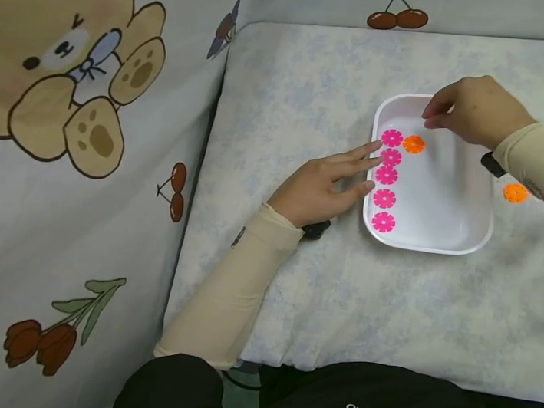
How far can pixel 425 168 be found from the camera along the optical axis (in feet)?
1.684

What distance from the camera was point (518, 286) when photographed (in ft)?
1.480

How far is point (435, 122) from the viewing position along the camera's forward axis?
0.454 meters

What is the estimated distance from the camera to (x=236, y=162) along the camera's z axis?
0.576 m

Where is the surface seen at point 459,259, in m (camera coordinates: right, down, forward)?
(0.258, 0.085, 0.471)

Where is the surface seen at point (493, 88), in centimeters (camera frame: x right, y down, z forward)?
(24.4, -14.2, 36.4)

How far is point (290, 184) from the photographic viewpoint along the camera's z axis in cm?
45.0

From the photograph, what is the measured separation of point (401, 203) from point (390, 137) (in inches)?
4.66

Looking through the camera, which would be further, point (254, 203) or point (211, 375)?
point (254, 203)

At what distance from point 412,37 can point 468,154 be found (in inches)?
9.93

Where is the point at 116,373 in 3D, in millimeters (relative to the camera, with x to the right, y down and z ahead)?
(-174, 213, 446)

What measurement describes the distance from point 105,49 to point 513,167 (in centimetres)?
37.5

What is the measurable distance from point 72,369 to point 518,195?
0.581m

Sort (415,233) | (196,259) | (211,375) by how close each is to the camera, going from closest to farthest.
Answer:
(211,375) → (415,233) → (196,259)

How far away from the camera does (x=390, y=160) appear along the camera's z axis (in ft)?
1.732

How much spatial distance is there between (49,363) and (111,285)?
0.312 feet

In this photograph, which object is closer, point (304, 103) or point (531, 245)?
point (531, 245)

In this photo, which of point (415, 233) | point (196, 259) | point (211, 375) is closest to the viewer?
point (211, 375)

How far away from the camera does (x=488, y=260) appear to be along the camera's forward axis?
464 mm

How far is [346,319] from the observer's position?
0.478 m

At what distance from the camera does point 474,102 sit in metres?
0.356

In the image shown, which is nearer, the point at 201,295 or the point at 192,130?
the point at 201,295

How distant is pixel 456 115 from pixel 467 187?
0.149 metres
